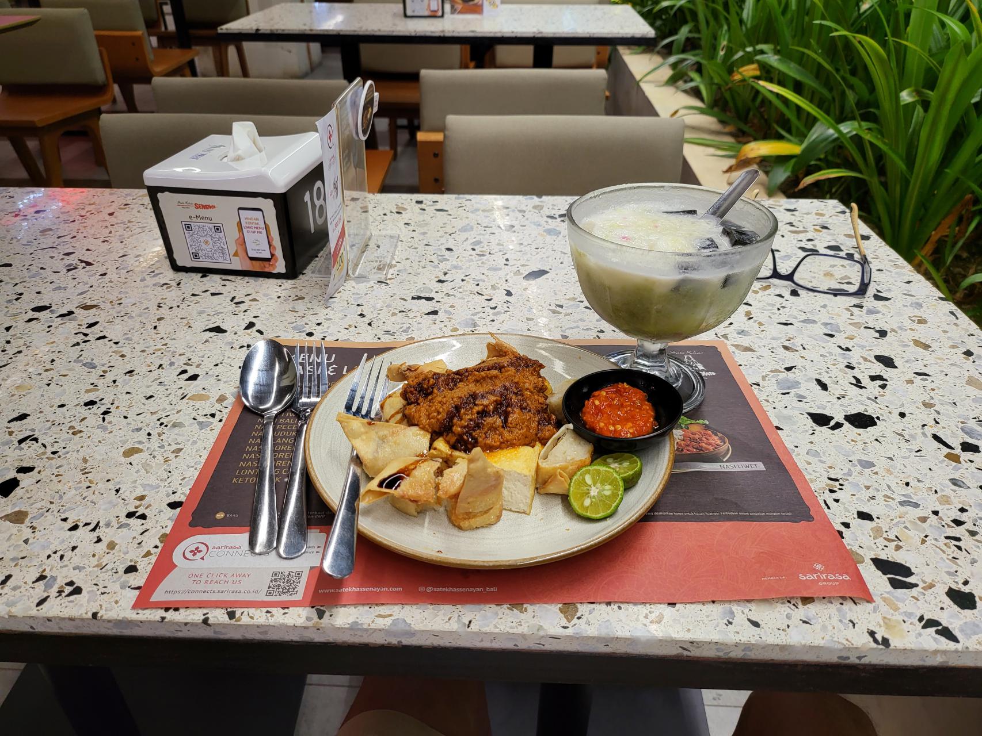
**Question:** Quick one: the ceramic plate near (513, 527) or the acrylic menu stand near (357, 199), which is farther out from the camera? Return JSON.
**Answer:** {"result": "acrylic menu stand"}

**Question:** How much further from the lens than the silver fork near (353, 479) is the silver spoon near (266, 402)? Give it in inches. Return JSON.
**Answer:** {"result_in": 4}

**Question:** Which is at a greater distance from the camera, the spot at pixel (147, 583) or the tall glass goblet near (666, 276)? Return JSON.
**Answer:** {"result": "tall glass goblet near (666, 276)"}

